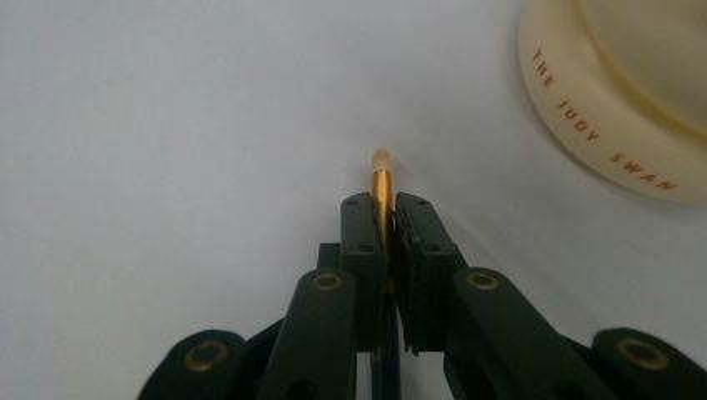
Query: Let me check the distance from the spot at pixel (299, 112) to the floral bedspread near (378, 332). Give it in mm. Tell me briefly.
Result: I don't see a floral bedspread.
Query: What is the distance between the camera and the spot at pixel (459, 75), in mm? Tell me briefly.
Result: 127 millimetres or so.
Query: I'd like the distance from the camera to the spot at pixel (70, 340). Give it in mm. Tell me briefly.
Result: Estimated at 111 millimetres.
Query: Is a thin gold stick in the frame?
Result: yep
